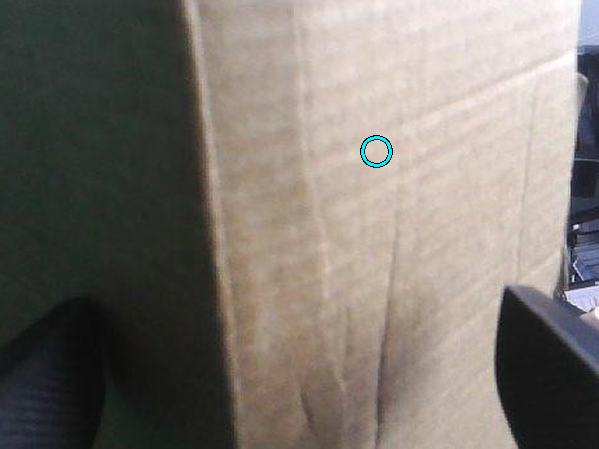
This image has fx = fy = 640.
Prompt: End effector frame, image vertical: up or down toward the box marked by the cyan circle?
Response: Up.

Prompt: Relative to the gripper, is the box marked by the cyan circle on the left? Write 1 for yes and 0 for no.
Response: 0

